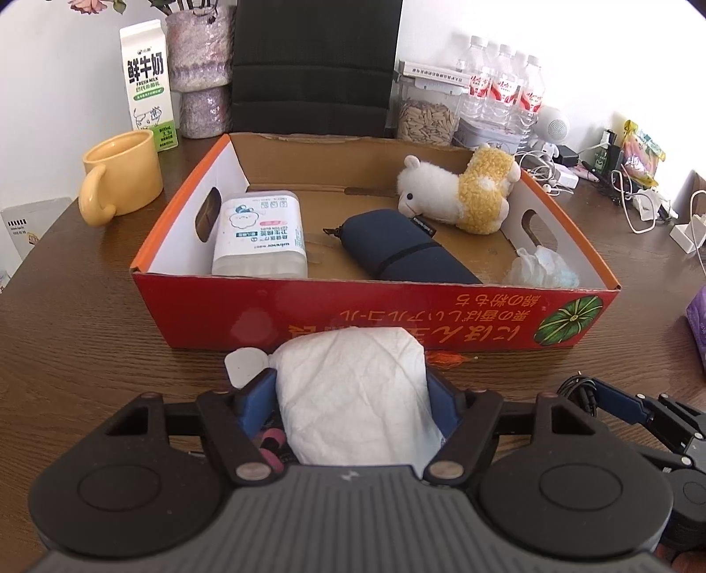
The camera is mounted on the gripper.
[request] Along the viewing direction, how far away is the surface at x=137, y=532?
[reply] About 1.4 inches from the camera.
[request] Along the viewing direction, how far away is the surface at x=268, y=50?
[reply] About 15.5 inches from the camera.
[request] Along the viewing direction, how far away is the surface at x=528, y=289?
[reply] About 6.8 inches from the camera.
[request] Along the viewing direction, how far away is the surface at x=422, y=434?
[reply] About 4.7 inches from the camera.
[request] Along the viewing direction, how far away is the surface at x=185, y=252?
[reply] About 8.2 inches from the camera.
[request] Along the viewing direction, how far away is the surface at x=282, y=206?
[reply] About 9.2 inches from the camera.
